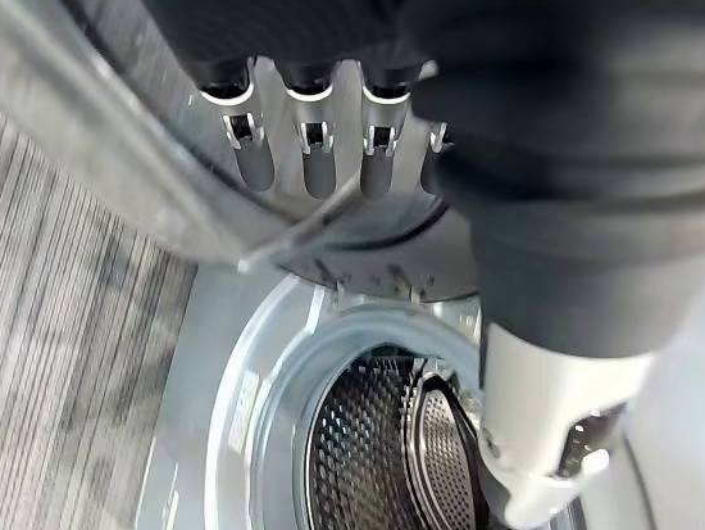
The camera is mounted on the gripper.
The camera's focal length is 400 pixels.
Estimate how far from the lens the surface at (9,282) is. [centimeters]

About 51.3cm.

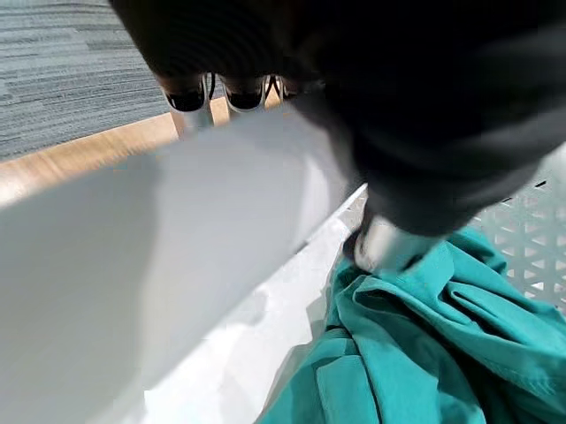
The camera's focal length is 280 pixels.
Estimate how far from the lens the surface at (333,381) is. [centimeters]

About 12.3cm.

